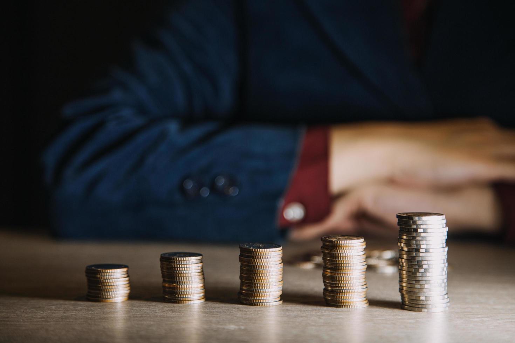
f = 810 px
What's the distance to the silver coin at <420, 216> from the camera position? Approx. 40.7 cm
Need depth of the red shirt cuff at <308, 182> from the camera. Approx. 64.0 cm
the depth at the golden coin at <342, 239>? Approx. 41.9 cm
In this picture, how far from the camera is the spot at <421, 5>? Approx. 80.5 cm
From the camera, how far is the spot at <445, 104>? Approx. 77.9 cm
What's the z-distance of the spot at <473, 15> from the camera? Approx. 76.3 cm
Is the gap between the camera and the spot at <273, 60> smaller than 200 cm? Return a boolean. True
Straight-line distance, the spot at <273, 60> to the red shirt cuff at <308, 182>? Approx. 20.4 cm
